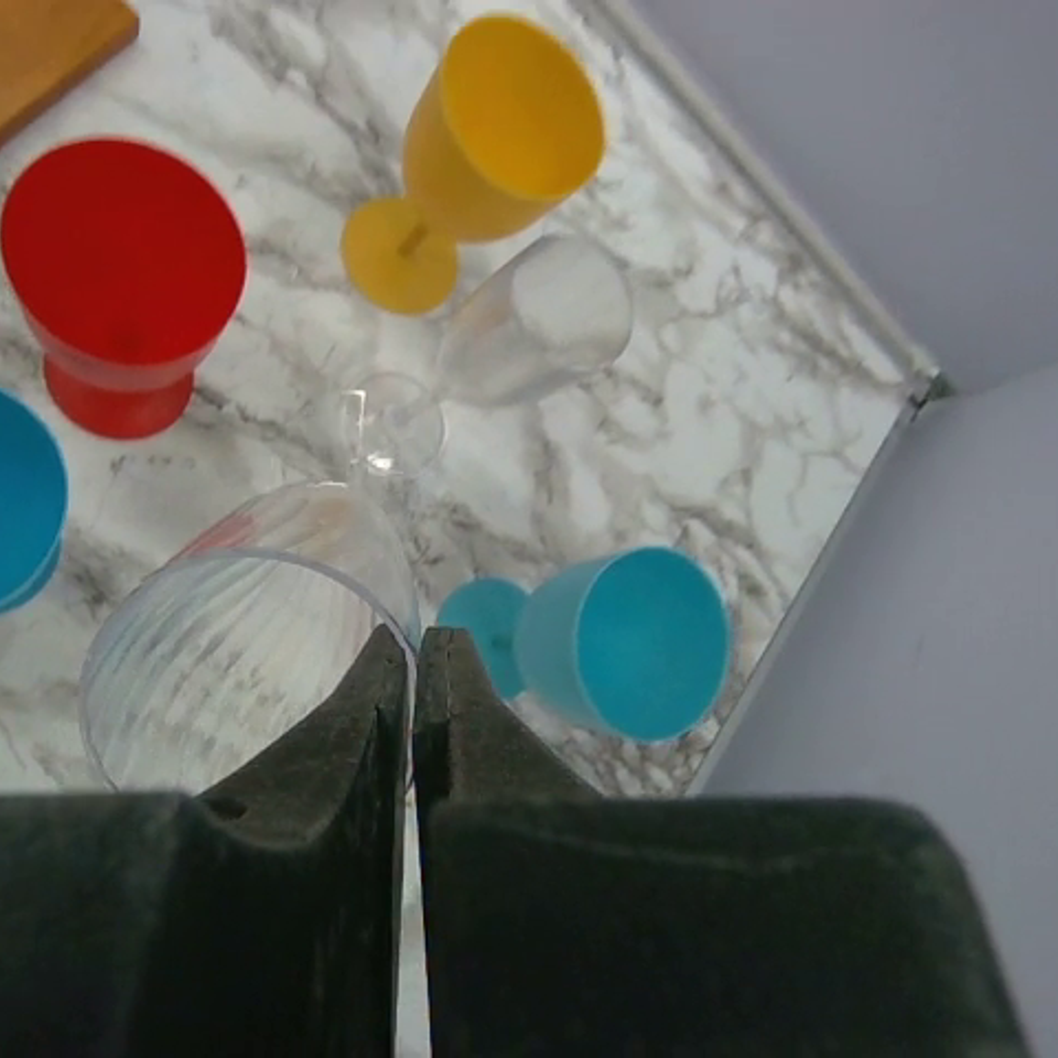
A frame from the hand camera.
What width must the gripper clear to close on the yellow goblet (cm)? 7.5 centimeters
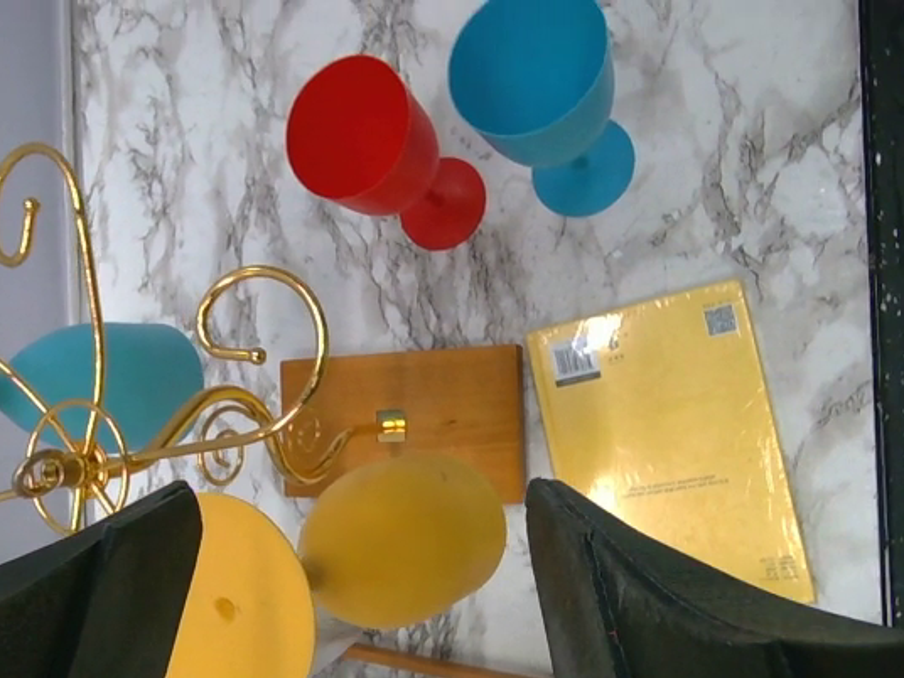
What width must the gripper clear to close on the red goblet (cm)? 7.4 centimeters
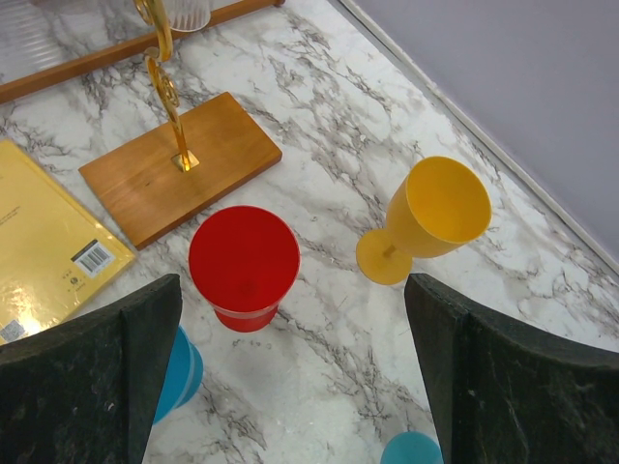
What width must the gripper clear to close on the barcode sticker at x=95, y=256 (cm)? 3.2 centimeters
